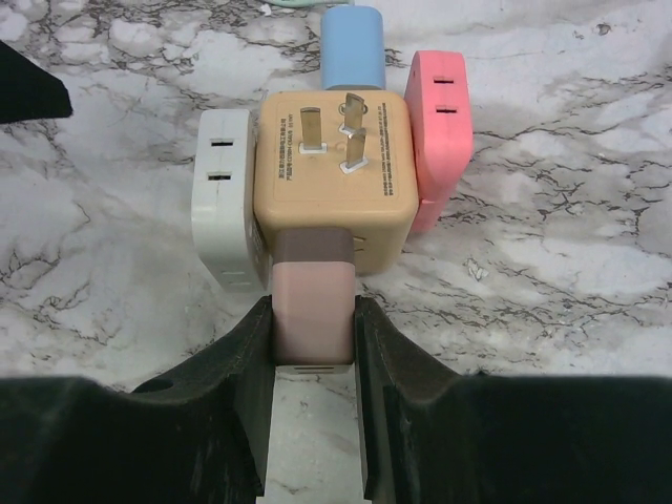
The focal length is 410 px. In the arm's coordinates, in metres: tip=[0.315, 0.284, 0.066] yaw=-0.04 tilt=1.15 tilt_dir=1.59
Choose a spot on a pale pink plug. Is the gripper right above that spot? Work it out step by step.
Pale pink plug: pixel (312, 316)
Where the gripper would land: (323, 308)
Gap right in the picture: about 0.000 m
Gap up in the picture: about -0.005 m
Picture right, in the arm's axes = (cos(yaw), sin(yaw)) = (cos(-0.04), sin(-0.04)) = (0.999, -0.040)
Picture up, in the arm's axes = (-sin(yaw), cos(yaw)) = (0.040, 0.999)
Move = gap right * picture right + gap up * picture up = 0.000 * (0.999, -0.040) + (-0.005) * (0.040, 0.999) = (0.000, -0.005) m
Goal = tip + move = (0.315, 0.284) + (0.000, -0.005) = (0.315, 0.279) m
Distance to move = sqrt(0.000^2 + (-0.005)^2) = 0.005 m
Lined up (within 0.02 m)? 0.005 < 0.02, so yes
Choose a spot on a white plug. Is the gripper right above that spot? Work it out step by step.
White plug: pixel (223, 193)
Where the gripper would land: (323, 308)
Gap right in the picture: about -0.025 m
Gap up in the picture: about 0.032 m
Picture right, in the arm's axes = (cos(yaw), sin(yaw)) = (cos(-0.04), sin(-0.04)) = (0.999, -0.040)
Picture up, in the arm's axes = (-sin(yaw), cos(yaw)) = (0.040, 0.999)
Move = gap right * picture right + gap up * picture up = -0.025 * (0.999, -0.040) + 0.032 * (0.040, 0.999) = (-0.024, 0.033) m
Goal = tip + move = (0.315, 0.284) + (-0.024, 0.033) = (0.291, 0.317) m
Distance to move = sqrt((-0.024)^2 + 0.033^2) = 0.041 m
Lined up (within 0.02 m)? 0.041 >= 0.02, so no
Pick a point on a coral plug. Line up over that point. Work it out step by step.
Coral plug: pixel (440, 138)
Where the gripper would land: (323, 308)
Gap right in the picture: about 0.043 m
Gap up in the picture: about 0.051 m
Picture right, in the arm's axes = (cos(yaw), sin(yaw)) = (cos(-0.04), sin(-0.04)) = (0.999, -0.040)
Picture up, in the arm's axes = (-sin(yaw), cos(yaw)) = (0.040, 0.999)
Move = gap right * picture right + gap up * picture up = 0.043 * (0.999, -0.040) + 0.051 * (0.040, 0.999) = (0.045, 0.049) m
Goal = tip + move = (0.315, 0.284) + (0.045, 0.049) = (0.360, 0.333) m
Distance to move = sqrt(0.045^2 + 0.049^2) = 0.067 m
Already lined up (within 0.02 m)? 0.067 >= 0.02, so no
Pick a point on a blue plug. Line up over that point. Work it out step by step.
Blue plug: pixel (352, 47)
Where the gripper would land: (323, 308)
Gap right in the picture: about 0.014 m
Gap up in the picture: about 0.102 m
Picture right, in the arm's axes = (cos(yaw), sin(yaw)) = (cos(-0.04), sin(-0.04)) = (0.999, -0.040)
Picture up, in the arm's axes = (-sin(yaw), cos(yaw)) = (0.040, 0.999)
Move = gap right * picture right + gap up * picture up = 0.014 * (0.999, -0.040) + 0.102 * (0.040, 0.999) = (0.018, 0.101) m
Goal = tip + move = (0.315, 0.284) + (0.018, 0.101) = (0.333, 0.385) m
Distance to move = sqrt(0.018^2 + 0.101^2) = 0.103 m
Already lined up (within 0.02 m)? 0.103 >= 0.02, so no
